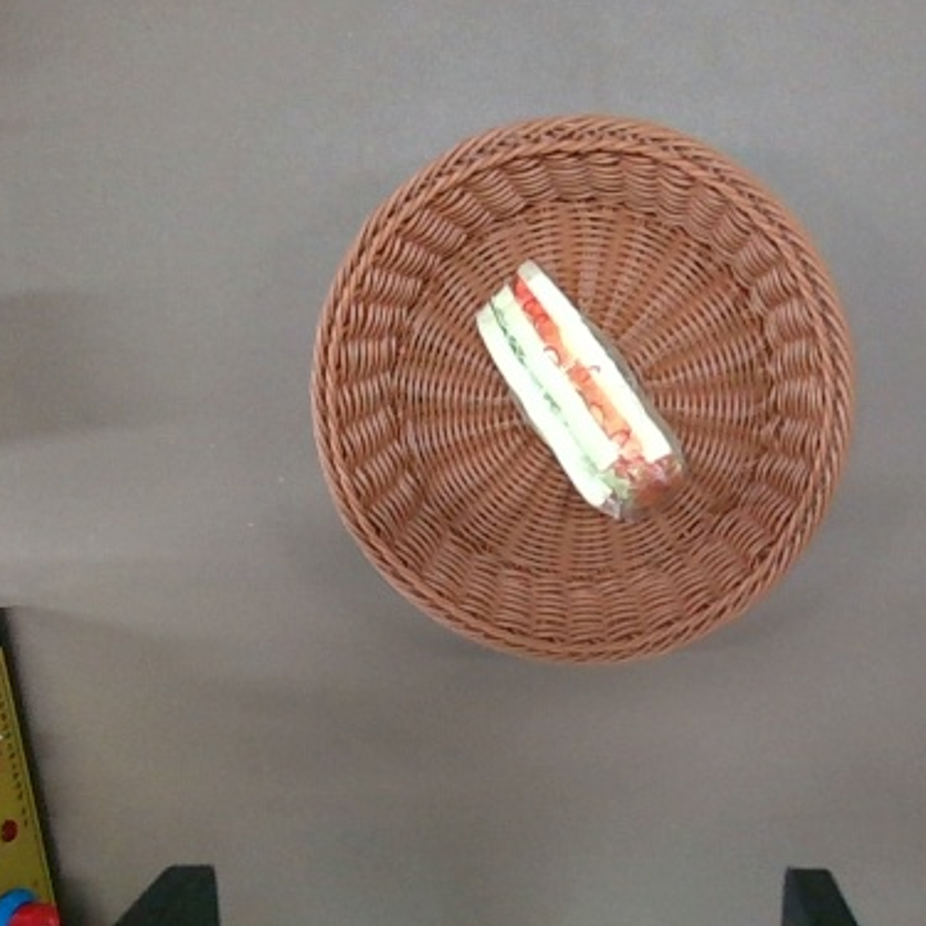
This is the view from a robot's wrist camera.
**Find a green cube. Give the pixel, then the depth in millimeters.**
Not in frame.

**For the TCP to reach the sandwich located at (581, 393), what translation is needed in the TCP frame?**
Right by 15 millimeters; up by 89 millimeters; forward by 329 millimeters.

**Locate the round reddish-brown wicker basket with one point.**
(401, 465)

